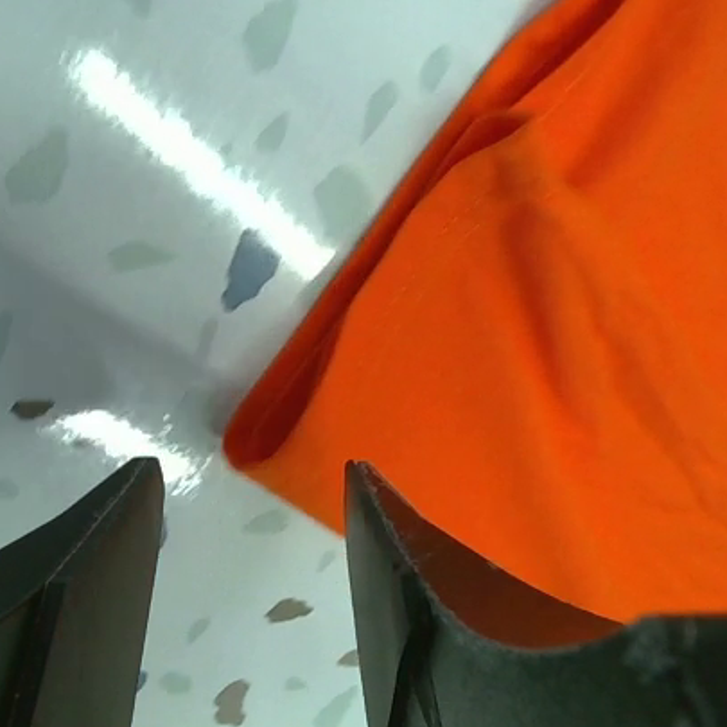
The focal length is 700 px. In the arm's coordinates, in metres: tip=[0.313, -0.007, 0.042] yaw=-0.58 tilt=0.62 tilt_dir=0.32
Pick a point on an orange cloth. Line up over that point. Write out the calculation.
Orange cloth: at (578, 341)
Where the gripper would land: (201, 411)
Offset right in the image ≈ 0.119 m
Offset up in the image ≈ 0.005 m
Image right, in the arm's axes = (cos(yaw), sin(yaw)) = (cos(-0.58), sin(-0.58)) = (0.836, -0.548)
Image up, in the arm's axes = (-sin(yaw), cos(yaw)) = (0.548, 0.836)
Move = offset right × image right + offset up × image up = 0.119 × (0.836, -0.548) + 0.005 × (0.548, 0.836) = (0.102, -0.061) m
New position = tip + move = (0.313, -0.007) + (0.102, -0.061) = (0.415, -0.068) m
Distance to move = √(0.102² + (-0.061)²) = 0.119 m
Lined up to begin with (within 0.02 m)? 0.119 ≥ 0.02, so no
